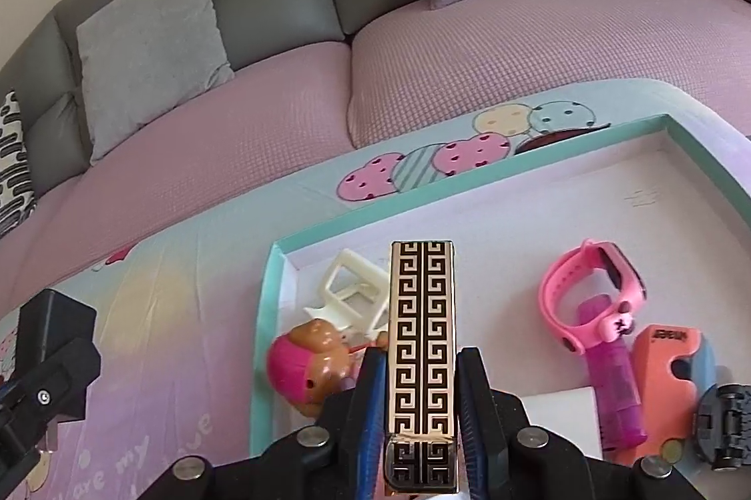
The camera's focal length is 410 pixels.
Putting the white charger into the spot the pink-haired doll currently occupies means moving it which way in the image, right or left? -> Left.
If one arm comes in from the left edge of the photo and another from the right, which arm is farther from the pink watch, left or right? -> Left.
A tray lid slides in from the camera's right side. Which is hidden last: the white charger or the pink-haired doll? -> The pink-haired doll.
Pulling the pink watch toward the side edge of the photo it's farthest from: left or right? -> Left.
